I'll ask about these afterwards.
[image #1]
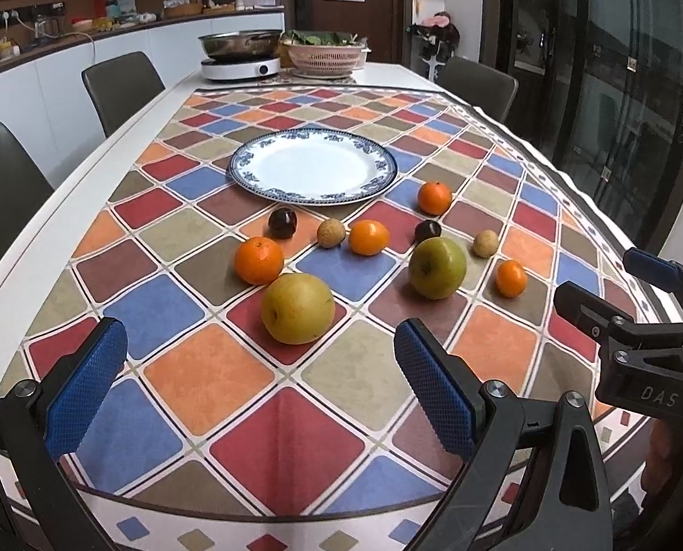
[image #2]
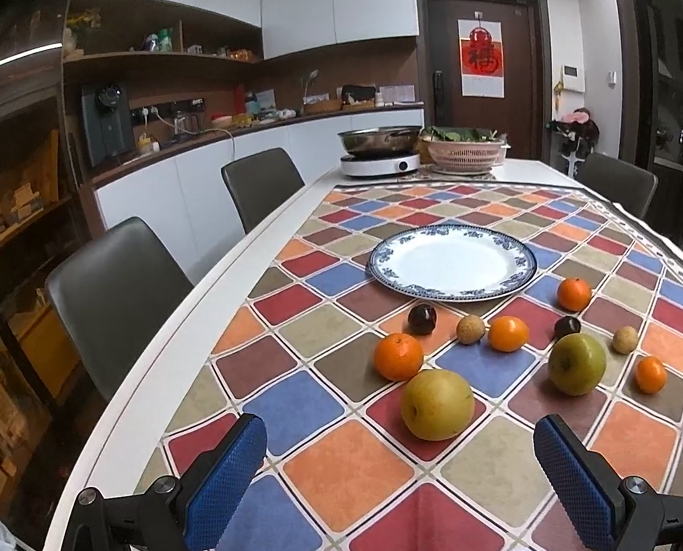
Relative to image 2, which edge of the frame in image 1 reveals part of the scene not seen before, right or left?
right
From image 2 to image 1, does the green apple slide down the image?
no
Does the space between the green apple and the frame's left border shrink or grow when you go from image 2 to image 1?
shrink
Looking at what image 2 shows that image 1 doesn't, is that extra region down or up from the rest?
up
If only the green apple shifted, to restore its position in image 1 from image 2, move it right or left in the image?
left
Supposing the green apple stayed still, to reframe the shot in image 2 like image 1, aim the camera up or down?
down
